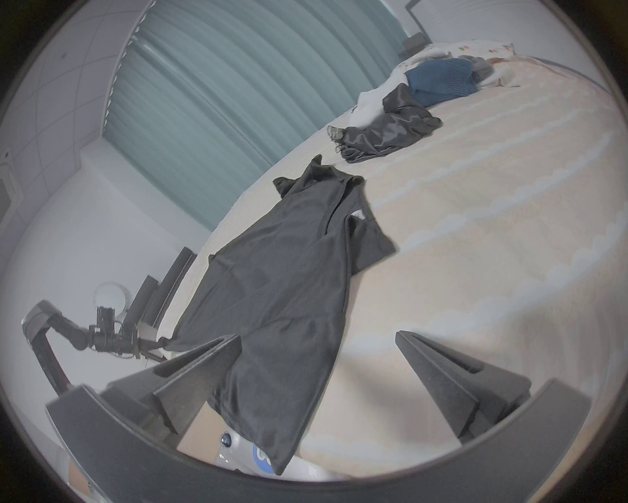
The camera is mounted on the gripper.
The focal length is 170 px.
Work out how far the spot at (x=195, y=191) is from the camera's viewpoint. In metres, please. 1.917 m.
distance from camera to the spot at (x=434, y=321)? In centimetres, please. 9.1 cm.
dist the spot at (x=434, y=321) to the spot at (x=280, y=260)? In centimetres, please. 21.7 cm.
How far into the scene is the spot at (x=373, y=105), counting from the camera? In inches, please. 10.3 in.
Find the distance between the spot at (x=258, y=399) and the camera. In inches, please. 5.0 in.
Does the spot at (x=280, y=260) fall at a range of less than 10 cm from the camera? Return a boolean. False
